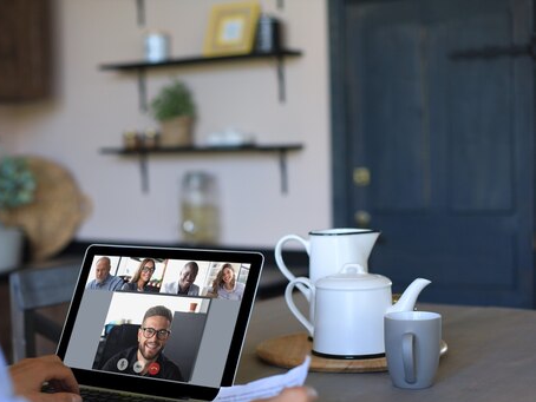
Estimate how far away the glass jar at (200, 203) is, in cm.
401.2
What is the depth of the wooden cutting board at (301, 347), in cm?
148.5
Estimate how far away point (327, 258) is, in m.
1.514
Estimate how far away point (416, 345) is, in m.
1.294
